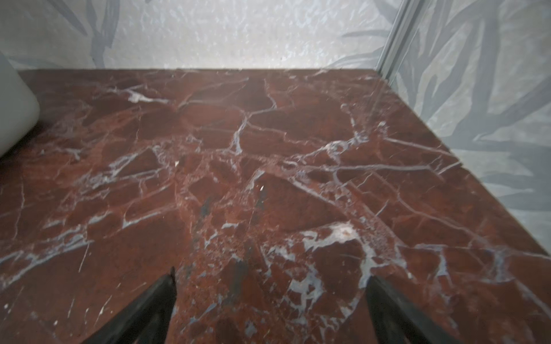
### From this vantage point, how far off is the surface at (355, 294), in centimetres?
14.5

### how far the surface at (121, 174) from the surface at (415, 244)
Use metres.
0.295

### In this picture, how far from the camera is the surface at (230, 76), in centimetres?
35.8

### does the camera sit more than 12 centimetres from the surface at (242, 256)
yes

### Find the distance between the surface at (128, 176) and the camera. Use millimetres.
207

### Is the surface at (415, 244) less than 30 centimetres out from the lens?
yes

